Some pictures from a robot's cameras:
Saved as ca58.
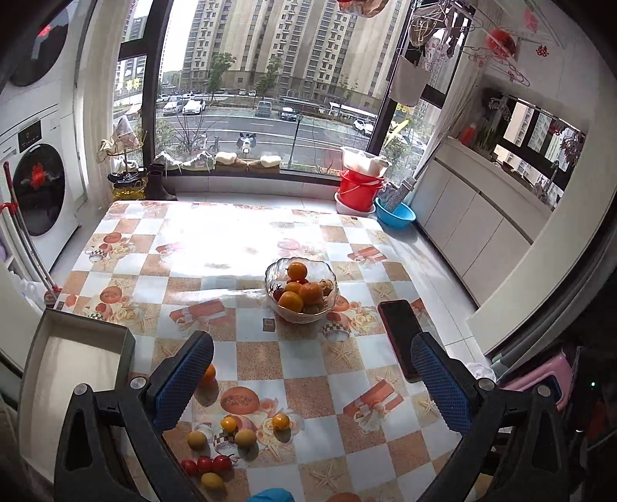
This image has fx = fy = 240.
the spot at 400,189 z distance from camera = 1.80 meters
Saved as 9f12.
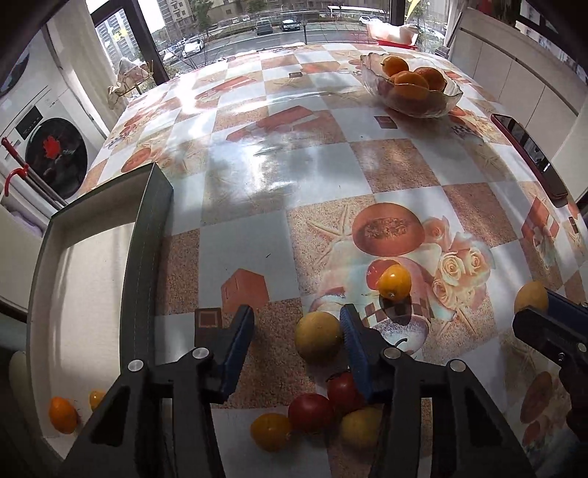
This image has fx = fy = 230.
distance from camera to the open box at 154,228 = 0.15 meters
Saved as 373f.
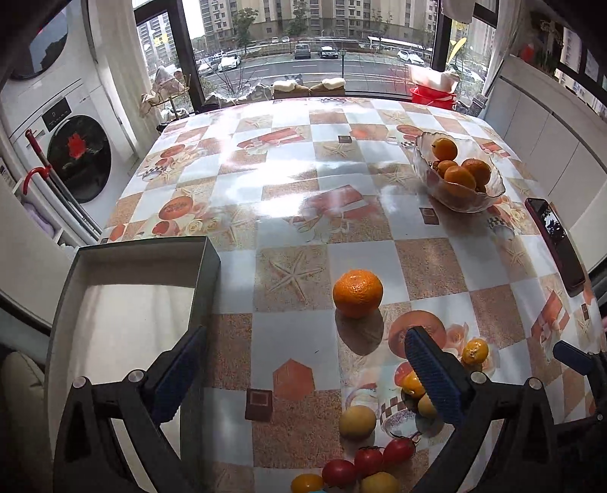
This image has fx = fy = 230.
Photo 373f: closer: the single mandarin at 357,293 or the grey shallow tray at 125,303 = the single mandarin
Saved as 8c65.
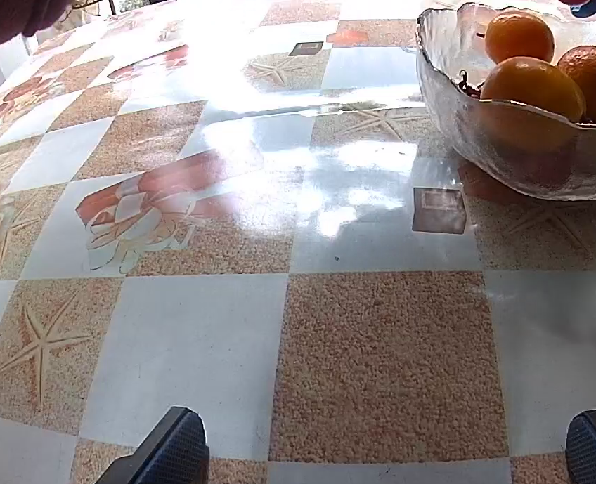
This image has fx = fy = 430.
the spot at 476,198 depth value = 0.16 meters
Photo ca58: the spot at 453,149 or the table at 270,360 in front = the table at 270,360
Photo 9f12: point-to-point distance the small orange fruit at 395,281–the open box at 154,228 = 0.17 meters
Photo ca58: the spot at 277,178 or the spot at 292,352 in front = the spot at 292,352
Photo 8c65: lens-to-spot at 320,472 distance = 0.10 meters
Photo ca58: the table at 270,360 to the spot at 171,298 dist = 0.20 meters
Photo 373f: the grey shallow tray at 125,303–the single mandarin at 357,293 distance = 0.23 meters
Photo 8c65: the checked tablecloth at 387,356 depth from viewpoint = 0.12 meters
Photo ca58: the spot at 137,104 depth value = 1.03 meters
